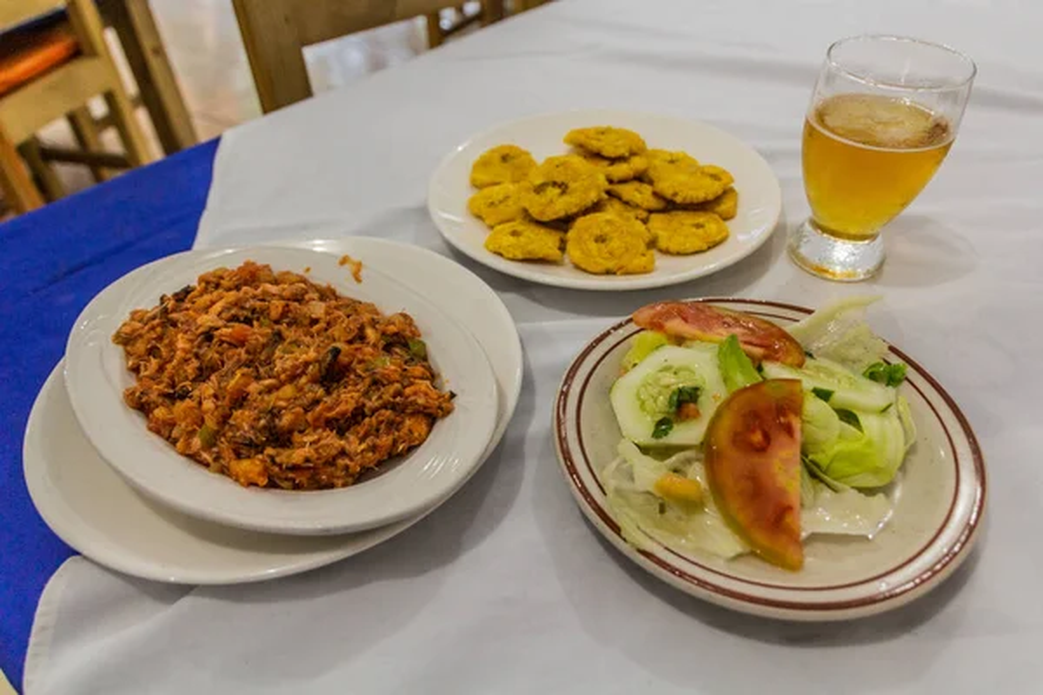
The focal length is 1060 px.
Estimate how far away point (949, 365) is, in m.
0.577
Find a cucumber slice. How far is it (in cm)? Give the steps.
Pixel: (837, 384)
Opposite edges: (763, 364), (894, 402)
Apparent span = sqrt((894 - 763)**2 + (402 - 364)**2) = 136 px
True span ~ 6.1 cm
Depth = focal length * true span / apparent span = 1060 * 6.1 / 136 = 47.5 cm
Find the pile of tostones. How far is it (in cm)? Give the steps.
Pixel: (600, 204)
Opposite edges: (471, 200), (736, 207)
Apparent span = sqrt((736 - 471)**2 + (207 - 200)**2) = 265 px
True span ~ 16.4 cm
Depth = focal length * true span / apparent span = 1060 * 16.4 / 265 = 65.6 cm
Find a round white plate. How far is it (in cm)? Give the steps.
Pixel: (211, 544)
Opposite edges: (65, 541), (510, 322)
Apparent span = sqrt((510 - 65)**2 + (541 - 322)**2) = 496 px
True span ~ 22.2 cm
Depth = focal length * true span / apparent span = 1060 * 22.2 / 496 = 47.4 cm
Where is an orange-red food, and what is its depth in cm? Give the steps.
Pixel: (280, 379)
Opposite edges: (113, 341), (451, 410)
Apparent span = sqrt((451 - 113)**2 + (410 - 341)**2) = 345 px
True span ~ 16.3 cm
Depth = focal length * true span / apparent span = 1060 * 16.3 / 345 = 50.1 cm
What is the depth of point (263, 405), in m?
0.481
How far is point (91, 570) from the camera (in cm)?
46.8
